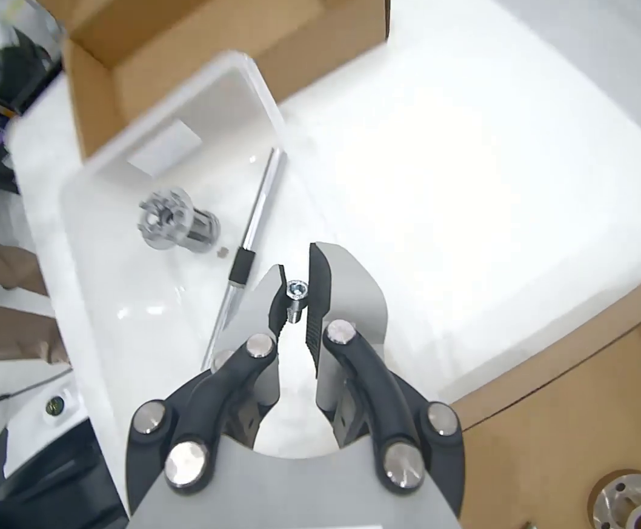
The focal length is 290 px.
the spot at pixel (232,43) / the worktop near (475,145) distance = 0.303 m
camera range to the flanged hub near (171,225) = 0.257 m
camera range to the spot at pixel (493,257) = 0.228 m
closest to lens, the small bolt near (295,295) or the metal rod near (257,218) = the small bolt
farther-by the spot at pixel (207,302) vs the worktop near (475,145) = 0.057 m
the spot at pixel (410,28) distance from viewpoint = 0.266 m
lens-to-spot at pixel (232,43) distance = 0.325 m
